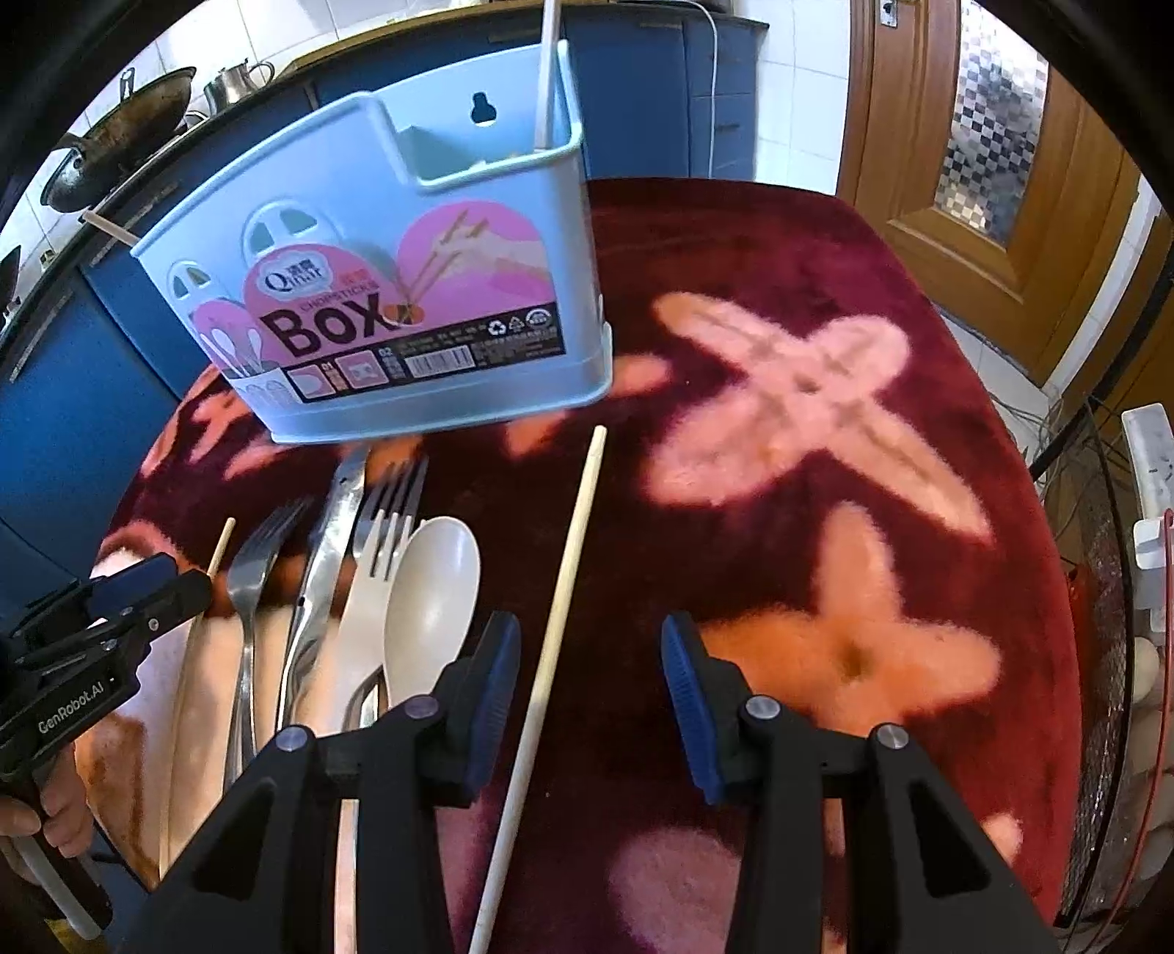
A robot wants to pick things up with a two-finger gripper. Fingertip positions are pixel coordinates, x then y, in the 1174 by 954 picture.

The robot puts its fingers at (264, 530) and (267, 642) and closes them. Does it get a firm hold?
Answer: No

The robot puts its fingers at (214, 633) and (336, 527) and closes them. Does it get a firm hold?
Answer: Yes

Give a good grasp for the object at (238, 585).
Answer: [[219, 608], [313, 583]]

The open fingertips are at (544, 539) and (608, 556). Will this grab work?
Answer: Yes

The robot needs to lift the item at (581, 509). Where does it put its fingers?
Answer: [[531, 559], [616, 572]]

